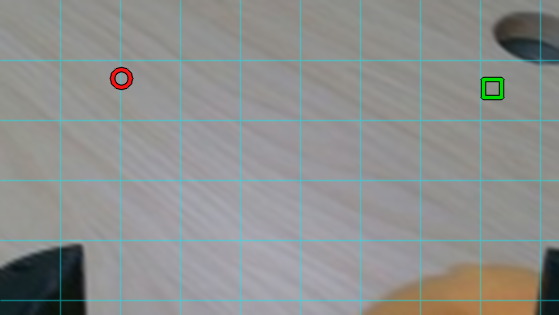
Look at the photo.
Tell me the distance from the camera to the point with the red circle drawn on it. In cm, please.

approximately 35.9 cm

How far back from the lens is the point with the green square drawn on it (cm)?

approximately 35.8 cm

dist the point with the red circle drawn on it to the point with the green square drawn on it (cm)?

approximately 19.3 cm

